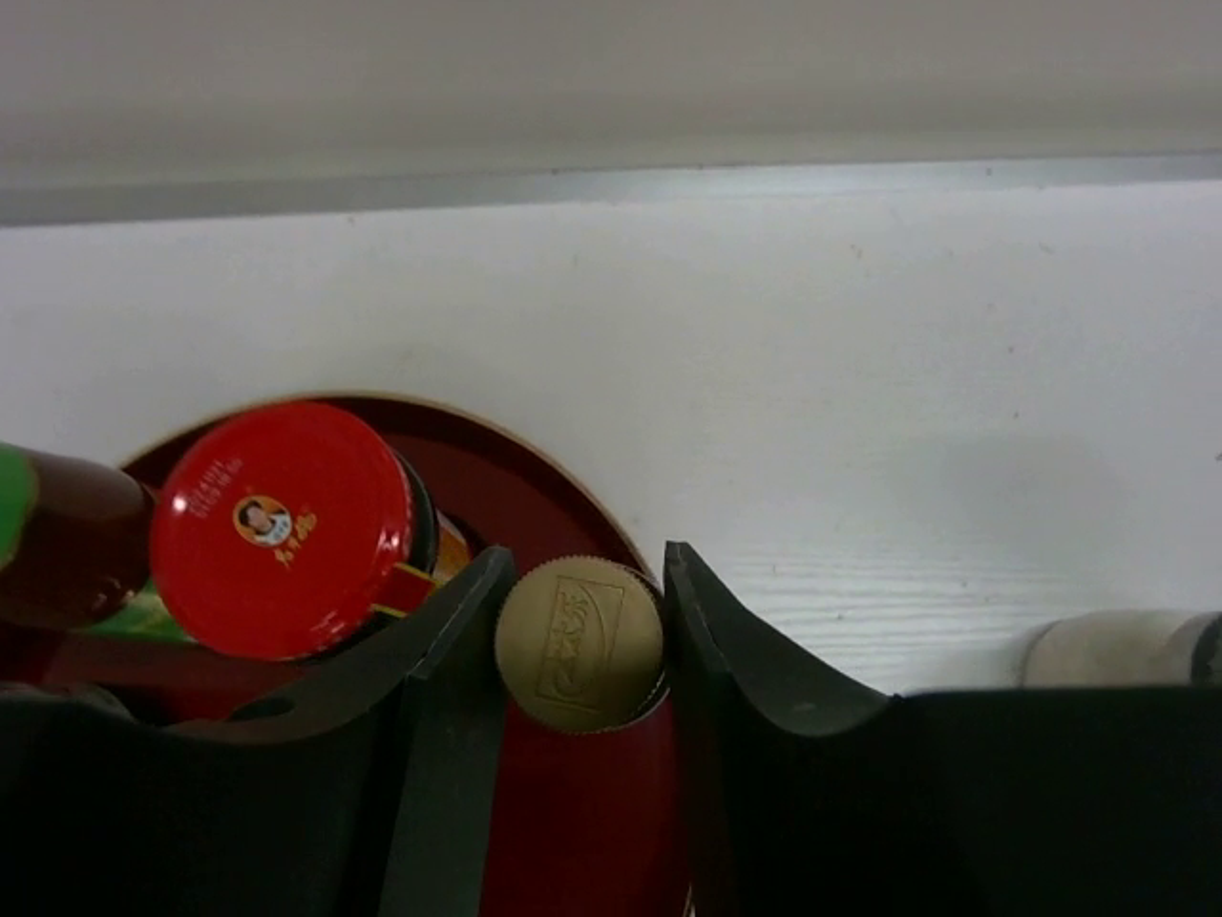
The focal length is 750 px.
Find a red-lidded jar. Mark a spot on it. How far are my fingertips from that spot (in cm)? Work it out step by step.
Where the fingertips would meet: pixel (589, 562), depth ≈ 14.9 cm
Red-lidded jar: pixel (298, 530), depth ≈ 18.5 cm
Ahead = object depth - fingertip depth = 18.5 - 14.9 = 3.6 cm
Right of the fingertips ≈ -7.3 cm
Down from the fingertips ≈ -0.3 cm
Total distance = √(ahead² + right² + down²) = √(3.6² + (-7.3)² + (-0.3)²) = 8.1 cm
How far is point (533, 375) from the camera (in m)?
0.347
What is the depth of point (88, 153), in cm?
38.7
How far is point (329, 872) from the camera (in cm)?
6.0
